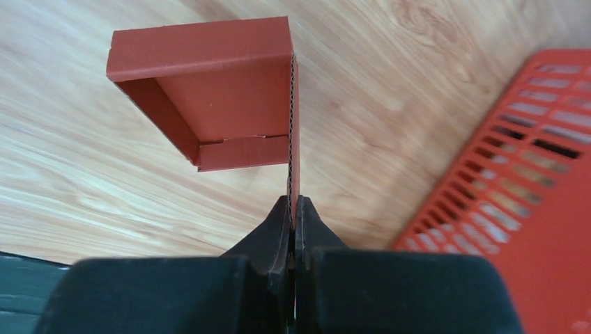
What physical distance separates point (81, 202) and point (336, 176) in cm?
24.2

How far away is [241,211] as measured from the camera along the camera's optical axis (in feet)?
1.023

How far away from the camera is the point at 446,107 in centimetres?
32.5

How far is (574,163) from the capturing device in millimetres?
249

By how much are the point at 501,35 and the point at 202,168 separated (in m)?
0.321

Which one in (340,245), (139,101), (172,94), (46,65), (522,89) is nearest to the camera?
(340,245)

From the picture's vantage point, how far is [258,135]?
24.4cm

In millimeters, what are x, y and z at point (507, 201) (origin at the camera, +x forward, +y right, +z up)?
(288, 209, -35)

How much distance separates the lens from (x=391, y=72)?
0.286 meters

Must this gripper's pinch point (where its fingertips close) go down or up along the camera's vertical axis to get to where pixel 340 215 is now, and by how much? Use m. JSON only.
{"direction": "down", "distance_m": 0.041}

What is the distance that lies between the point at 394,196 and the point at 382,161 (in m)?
0.059

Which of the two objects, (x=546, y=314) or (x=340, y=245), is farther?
(x=546, y=314)

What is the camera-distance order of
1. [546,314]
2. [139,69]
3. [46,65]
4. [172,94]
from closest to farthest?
[139,69]
[172,94]
[46,65]
[546,314]

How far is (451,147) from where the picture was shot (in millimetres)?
356

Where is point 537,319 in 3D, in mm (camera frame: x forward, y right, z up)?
(235, 194, -123)

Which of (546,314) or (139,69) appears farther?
(546,314)

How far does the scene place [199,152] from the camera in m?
0.242

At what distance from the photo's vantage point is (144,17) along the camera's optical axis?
0.685 ft

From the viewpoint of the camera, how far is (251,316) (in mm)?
43

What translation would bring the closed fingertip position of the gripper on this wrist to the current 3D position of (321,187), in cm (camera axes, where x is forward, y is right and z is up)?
(17.8, 3.8, -0.6)

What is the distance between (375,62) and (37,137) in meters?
0.285

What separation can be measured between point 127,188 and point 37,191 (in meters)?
0.067

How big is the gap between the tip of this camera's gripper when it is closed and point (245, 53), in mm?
71

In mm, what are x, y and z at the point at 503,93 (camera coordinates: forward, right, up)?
(339, 242, 82)

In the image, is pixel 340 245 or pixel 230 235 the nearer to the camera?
pixel 340 245

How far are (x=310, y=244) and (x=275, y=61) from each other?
81 millimetres

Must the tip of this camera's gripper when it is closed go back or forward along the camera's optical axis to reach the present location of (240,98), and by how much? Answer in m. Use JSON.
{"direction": "forward", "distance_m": 0.044}
